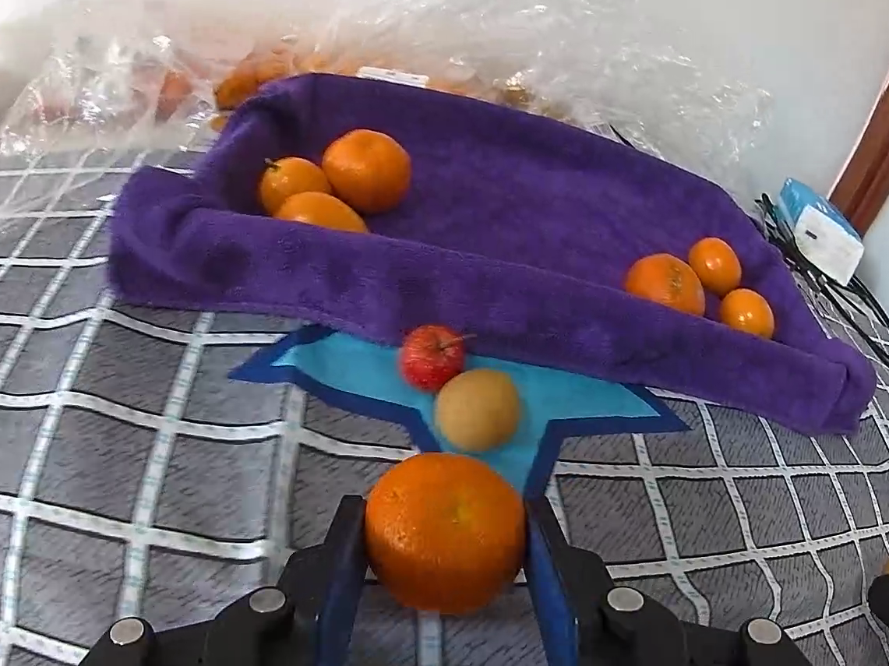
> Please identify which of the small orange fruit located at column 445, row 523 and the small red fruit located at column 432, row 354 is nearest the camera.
That's the small orange fruit.
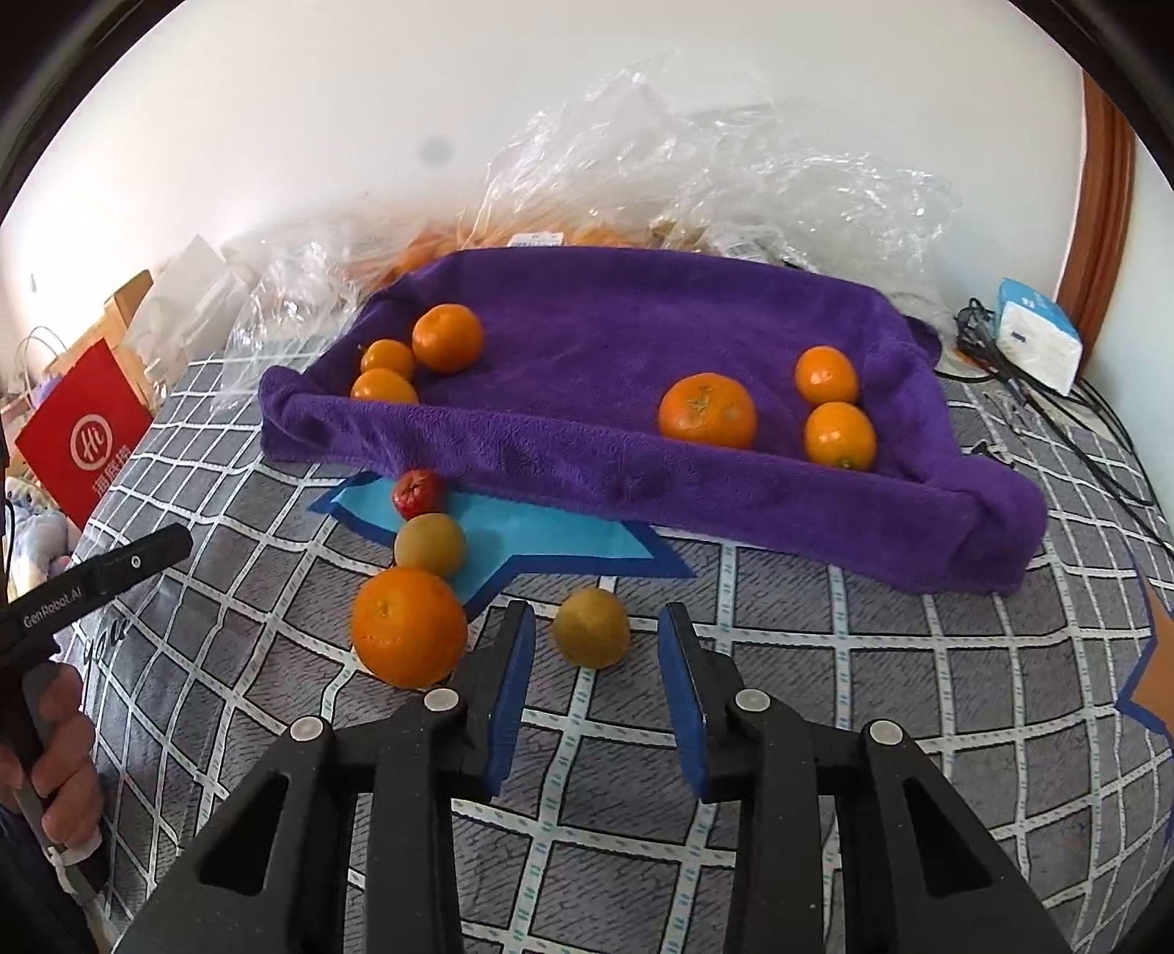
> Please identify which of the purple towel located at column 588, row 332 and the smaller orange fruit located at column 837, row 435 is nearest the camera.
That's the smaller orange fruit.
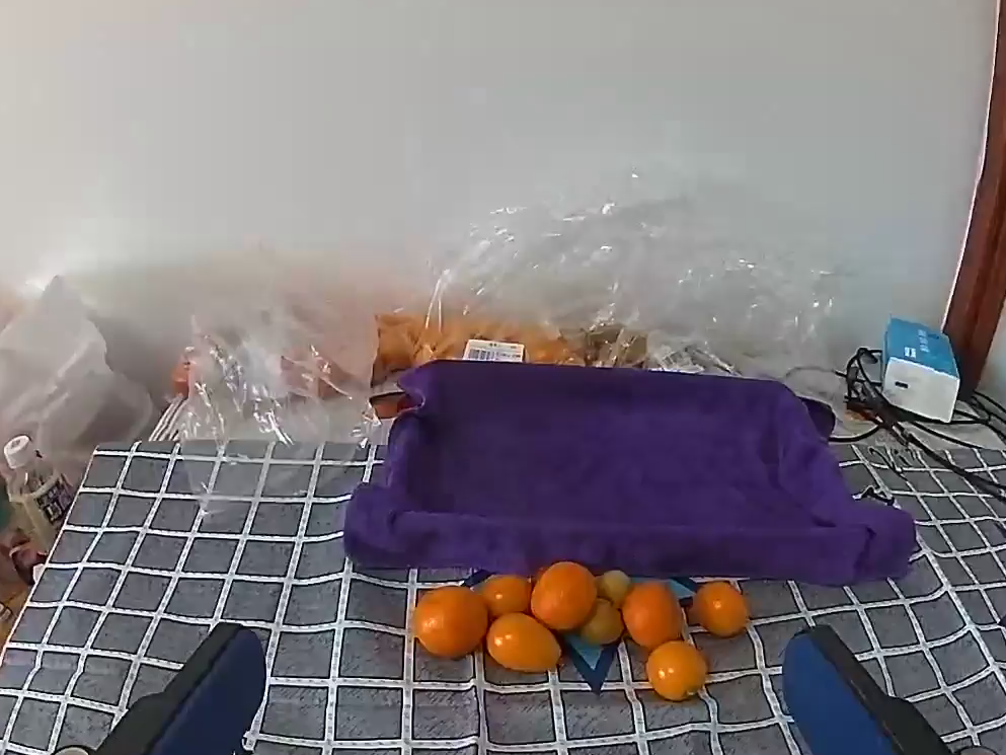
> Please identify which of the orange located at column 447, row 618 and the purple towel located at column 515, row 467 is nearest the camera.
That's the orange.
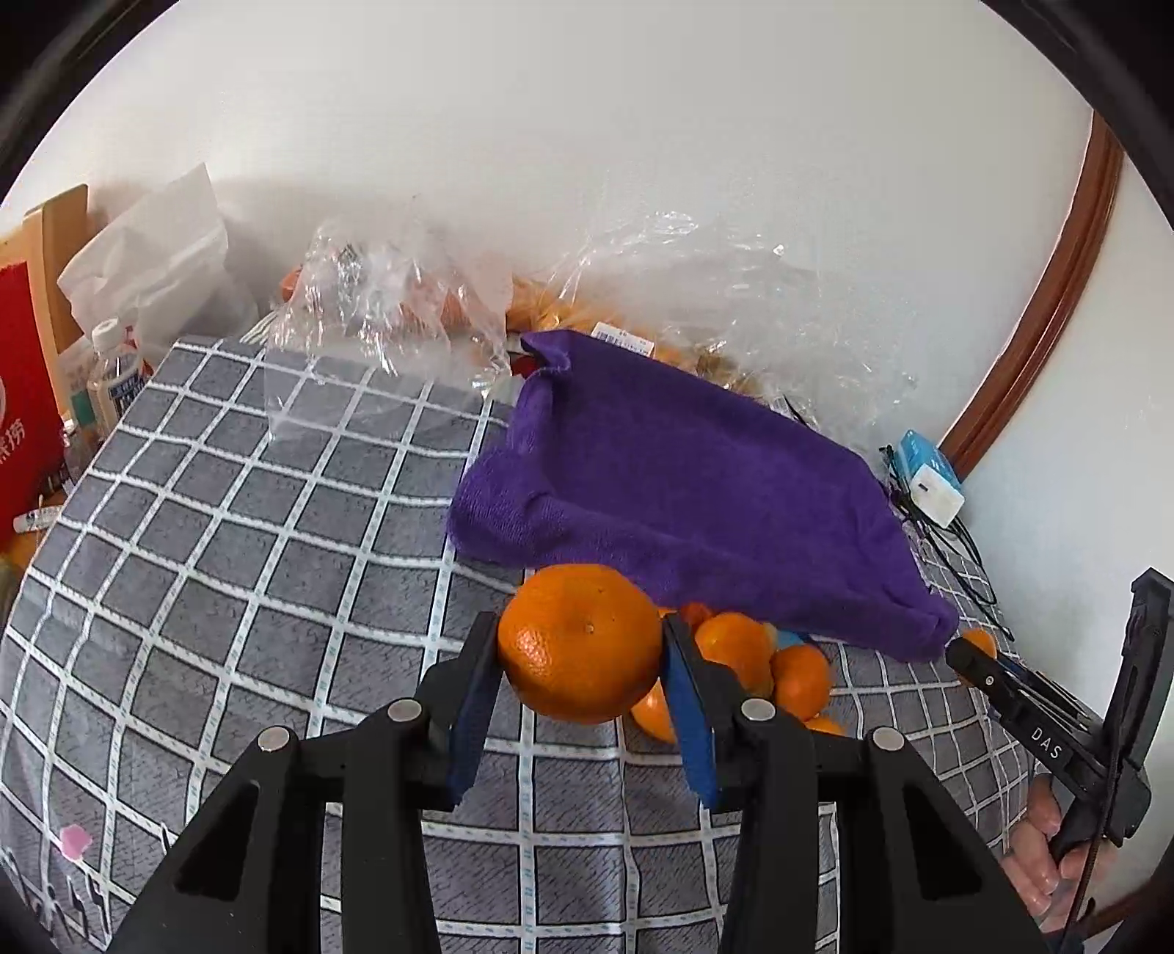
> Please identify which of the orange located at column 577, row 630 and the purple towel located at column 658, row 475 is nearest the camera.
That's the orange.
